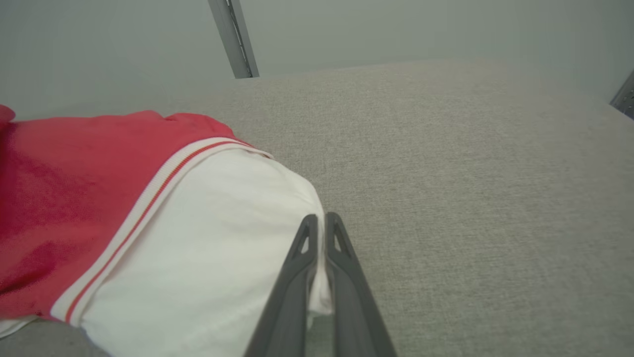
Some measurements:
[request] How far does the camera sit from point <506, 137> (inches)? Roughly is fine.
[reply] 7in.
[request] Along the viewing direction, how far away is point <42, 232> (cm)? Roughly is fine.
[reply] 12cm.
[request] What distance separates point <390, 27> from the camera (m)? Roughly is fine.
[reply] 0.55m.
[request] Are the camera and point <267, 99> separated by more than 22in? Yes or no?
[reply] No.
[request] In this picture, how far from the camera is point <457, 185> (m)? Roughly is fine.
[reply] 0.16m.
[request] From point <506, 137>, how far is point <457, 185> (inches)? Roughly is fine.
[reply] 3in.
